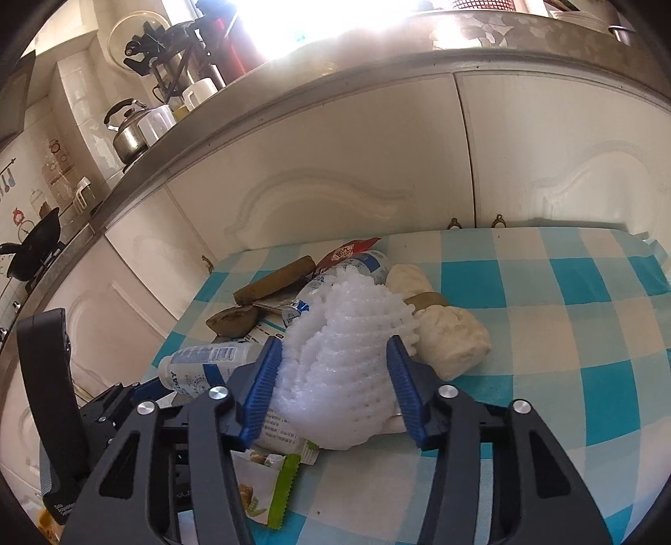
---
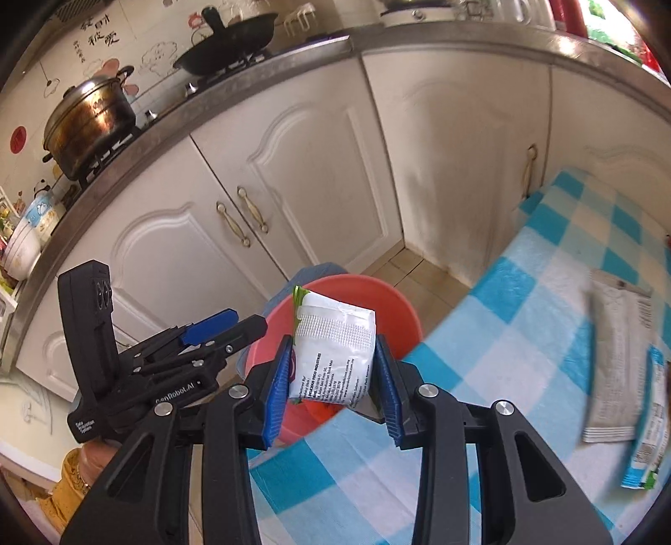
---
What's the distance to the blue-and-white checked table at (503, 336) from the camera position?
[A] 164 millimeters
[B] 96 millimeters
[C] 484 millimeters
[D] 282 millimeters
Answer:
A
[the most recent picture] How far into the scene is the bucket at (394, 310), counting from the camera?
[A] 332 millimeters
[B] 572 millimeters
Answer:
A
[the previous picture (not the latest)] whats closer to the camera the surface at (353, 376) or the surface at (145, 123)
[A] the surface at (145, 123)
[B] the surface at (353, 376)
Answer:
B
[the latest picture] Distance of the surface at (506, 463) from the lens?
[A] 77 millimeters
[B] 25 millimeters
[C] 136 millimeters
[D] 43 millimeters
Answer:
D
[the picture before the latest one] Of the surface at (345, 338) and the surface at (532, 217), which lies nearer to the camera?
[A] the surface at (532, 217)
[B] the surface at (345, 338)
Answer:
B
